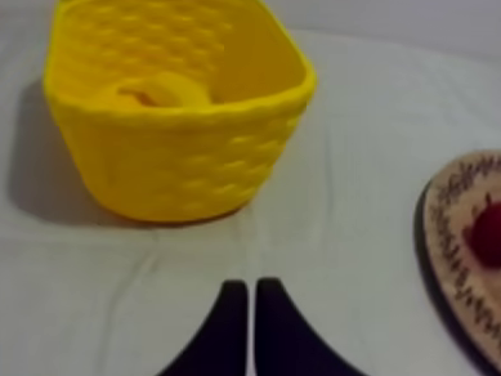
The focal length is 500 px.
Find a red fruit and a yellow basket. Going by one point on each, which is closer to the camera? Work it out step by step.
Red fruit: at (499, 235), depth ≈ 37.9 cm
Yellow basket: at (174, 162), depth ≈ 31.3 cm
Depths: 31.3 < 37.9
Answer: yellow basket
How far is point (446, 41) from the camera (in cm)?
71.6
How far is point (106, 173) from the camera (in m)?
0.333
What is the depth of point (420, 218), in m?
0.430
